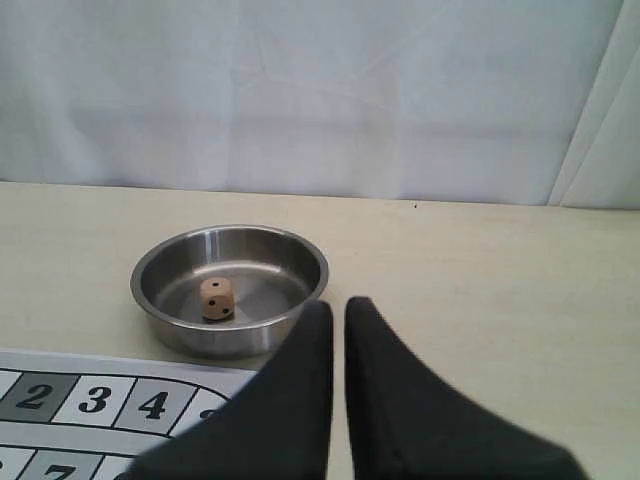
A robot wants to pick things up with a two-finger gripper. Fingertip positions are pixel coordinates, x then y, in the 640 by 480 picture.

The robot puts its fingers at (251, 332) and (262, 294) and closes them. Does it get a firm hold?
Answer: No

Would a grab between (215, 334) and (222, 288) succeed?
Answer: Yes

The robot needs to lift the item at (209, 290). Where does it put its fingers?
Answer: [[190, 312], [245, 307]]

